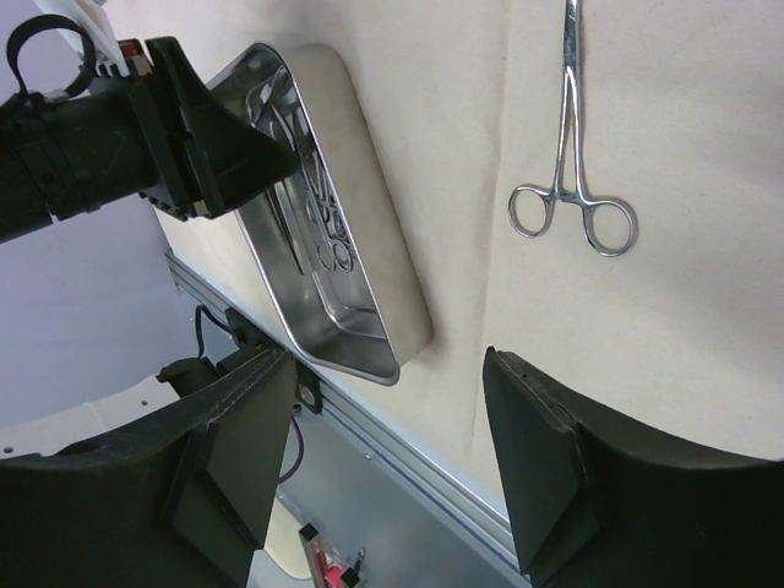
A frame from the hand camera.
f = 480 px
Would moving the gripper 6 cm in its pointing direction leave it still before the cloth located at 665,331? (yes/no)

No

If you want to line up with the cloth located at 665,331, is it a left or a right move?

Going by the photo, right.

